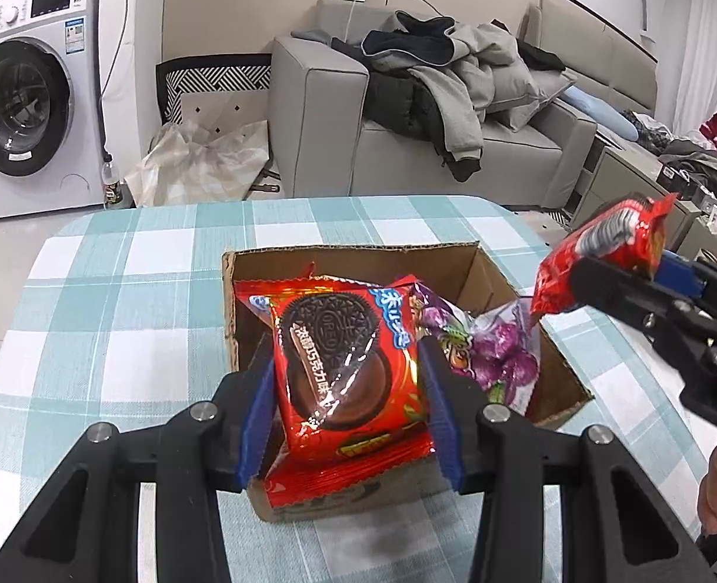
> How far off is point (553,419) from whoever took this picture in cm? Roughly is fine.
20
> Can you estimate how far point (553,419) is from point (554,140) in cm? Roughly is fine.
201
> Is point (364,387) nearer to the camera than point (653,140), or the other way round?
point (364,387)
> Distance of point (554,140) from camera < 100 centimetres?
no
